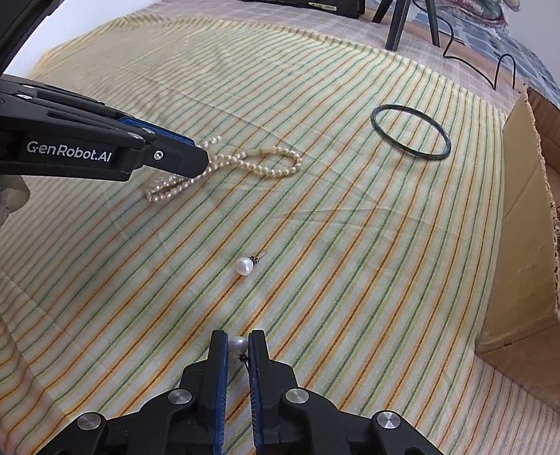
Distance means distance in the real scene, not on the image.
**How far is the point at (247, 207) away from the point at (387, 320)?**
9.6 centimeters.

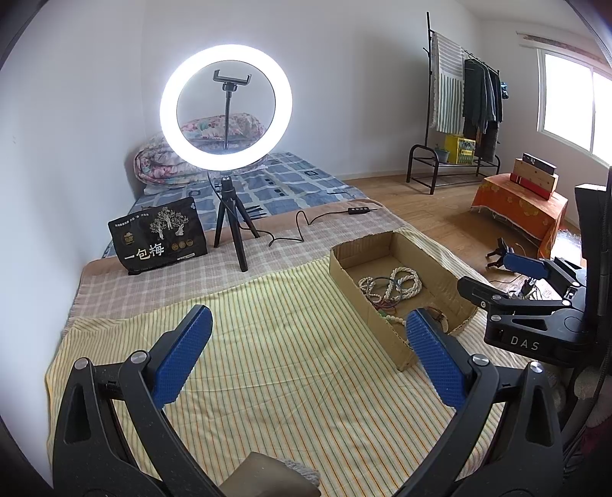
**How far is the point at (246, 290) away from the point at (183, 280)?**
15.8 centimeters.

